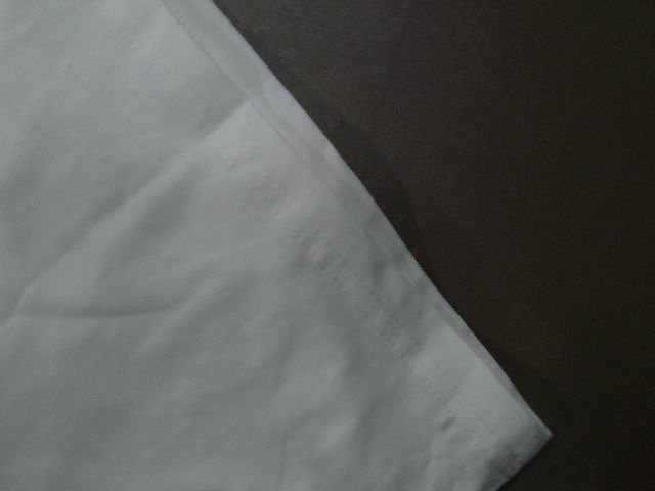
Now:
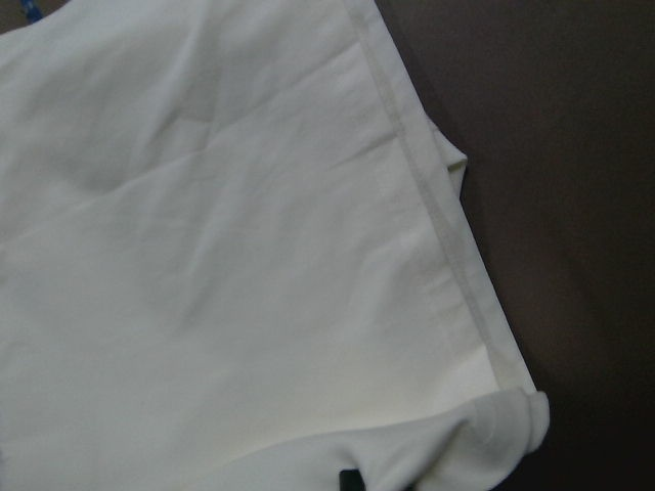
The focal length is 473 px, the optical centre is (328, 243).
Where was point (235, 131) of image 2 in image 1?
out of view
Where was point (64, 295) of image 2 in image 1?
out of view
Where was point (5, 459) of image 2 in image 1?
out of view
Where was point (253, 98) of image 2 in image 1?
out of view
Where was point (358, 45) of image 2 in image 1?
out of view
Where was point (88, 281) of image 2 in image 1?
out of view
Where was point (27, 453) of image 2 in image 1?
out of view
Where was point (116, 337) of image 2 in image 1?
out of view
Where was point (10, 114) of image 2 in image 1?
out of view
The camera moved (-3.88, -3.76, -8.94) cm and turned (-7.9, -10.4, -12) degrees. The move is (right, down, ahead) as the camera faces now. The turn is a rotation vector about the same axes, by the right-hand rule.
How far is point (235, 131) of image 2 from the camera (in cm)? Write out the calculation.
Same point in image 1: out of view, so can't triangulate
Estimated depth ≈ 27.3 cm
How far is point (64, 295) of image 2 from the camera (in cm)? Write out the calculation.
Same point in image 1: out of view, so can't triangulate
Estimated depth ≈ 30.6 cm
